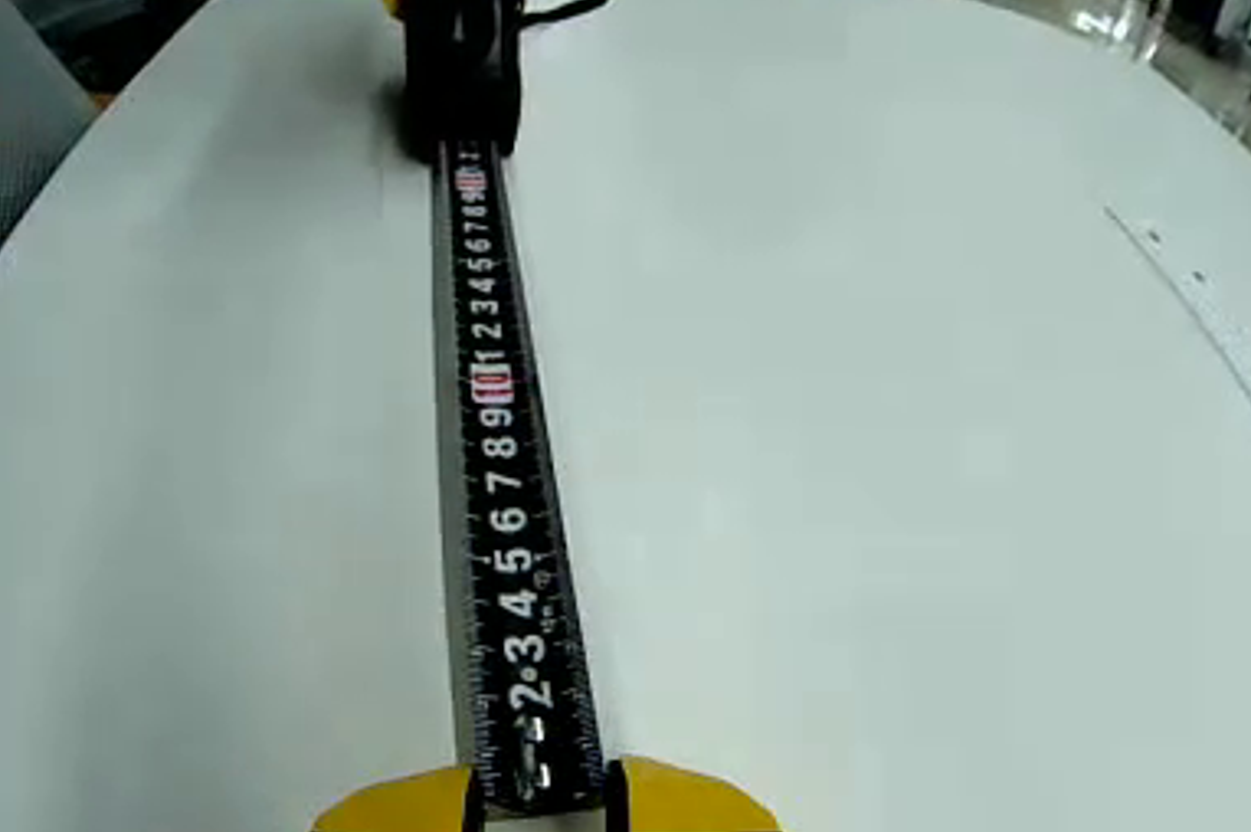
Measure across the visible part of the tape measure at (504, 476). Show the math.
Actual span ≈ 2.4 cm
Edge pixels: (450, 486), (553, 468)
Span in the image = √((553 − 450)² + (486 − 468)²) = 105 px
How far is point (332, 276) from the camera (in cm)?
22.0
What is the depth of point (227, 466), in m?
0.17
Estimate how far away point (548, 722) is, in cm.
12.4
